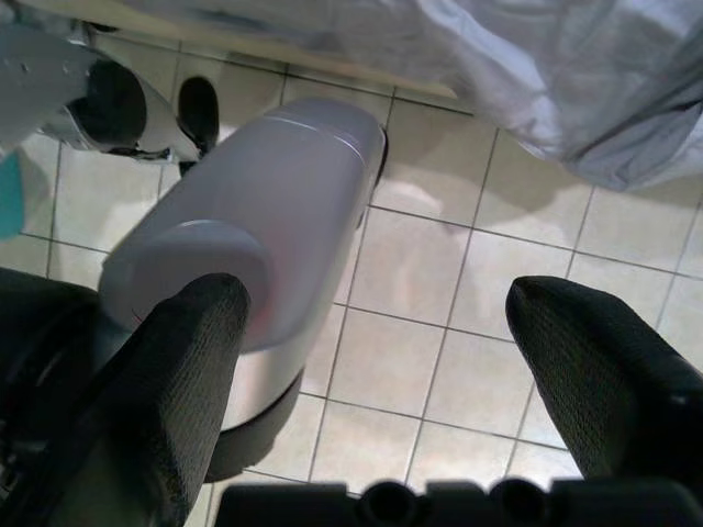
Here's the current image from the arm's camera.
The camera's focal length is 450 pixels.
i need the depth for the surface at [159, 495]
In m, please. 0.064m
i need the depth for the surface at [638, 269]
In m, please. 0.714m
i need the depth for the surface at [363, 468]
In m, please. 0.843m
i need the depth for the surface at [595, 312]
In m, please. 0.075m
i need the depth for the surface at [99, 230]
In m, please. 0.771m
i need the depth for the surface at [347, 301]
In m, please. 0.777m
